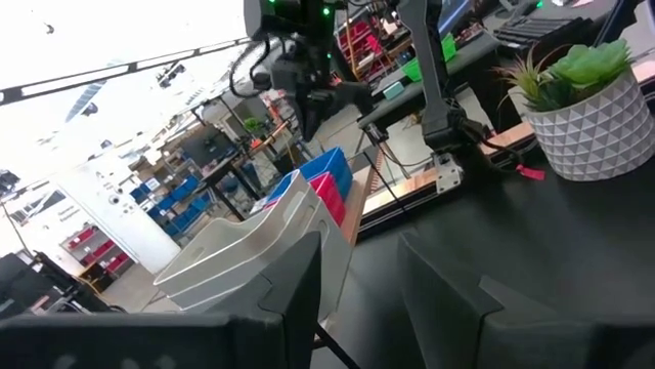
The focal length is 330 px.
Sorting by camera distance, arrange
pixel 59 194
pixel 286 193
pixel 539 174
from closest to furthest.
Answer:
pixel 286 193 < pixel 539 174 < pixel 59 194

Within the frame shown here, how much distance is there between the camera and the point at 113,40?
363.8cm

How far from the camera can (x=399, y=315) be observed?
1.640ft

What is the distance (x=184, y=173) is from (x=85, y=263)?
181.0cm

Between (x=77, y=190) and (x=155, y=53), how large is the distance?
6.634 feet

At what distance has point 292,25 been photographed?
45.2cm

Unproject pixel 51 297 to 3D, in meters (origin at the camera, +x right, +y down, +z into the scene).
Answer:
(-2.299, 0.907, 2.702)

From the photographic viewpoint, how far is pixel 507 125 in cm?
89.1

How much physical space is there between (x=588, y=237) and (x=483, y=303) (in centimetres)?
45.5

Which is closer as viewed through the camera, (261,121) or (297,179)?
(297,179)

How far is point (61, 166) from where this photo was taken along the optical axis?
411.4cm

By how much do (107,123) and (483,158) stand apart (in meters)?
4.77

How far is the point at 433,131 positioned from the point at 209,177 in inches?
152.27

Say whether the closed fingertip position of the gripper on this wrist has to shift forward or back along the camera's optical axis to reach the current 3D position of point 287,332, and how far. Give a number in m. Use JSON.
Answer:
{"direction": "back", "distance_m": 0.051}

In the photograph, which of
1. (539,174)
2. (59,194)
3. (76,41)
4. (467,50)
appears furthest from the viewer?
(59,194)

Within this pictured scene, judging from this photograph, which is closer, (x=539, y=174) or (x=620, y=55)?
(x=620, y=55)

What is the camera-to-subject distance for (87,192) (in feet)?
13.97

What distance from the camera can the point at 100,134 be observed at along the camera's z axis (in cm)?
419.9

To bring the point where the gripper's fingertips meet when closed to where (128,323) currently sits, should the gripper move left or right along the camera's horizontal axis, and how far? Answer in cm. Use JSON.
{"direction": "left", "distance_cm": 3.2}

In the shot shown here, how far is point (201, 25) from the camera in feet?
13.53

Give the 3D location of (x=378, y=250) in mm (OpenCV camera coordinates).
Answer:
(97, 128, 677)

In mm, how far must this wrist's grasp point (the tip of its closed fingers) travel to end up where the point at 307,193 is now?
286

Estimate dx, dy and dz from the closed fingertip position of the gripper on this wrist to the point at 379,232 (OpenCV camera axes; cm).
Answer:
(9.8, 7.9, 62.4)

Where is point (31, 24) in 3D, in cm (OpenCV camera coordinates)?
(-277.2, -151.2, 304.4)

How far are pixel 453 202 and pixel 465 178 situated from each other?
59mm

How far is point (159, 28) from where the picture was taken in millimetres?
3904
